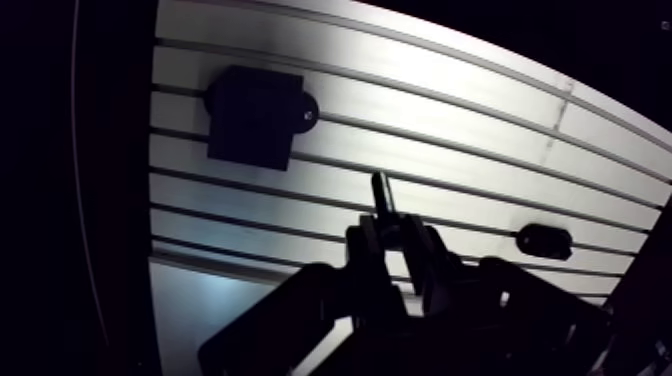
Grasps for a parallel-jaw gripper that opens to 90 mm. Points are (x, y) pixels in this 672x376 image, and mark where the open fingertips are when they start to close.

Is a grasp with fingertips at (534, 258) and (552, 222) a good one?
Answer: Yes

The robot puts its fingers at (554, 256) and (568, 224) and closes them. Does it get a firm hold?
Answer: Yes

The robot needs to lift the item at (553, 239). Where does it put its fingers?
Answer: [[533, 261], [562, 219]]

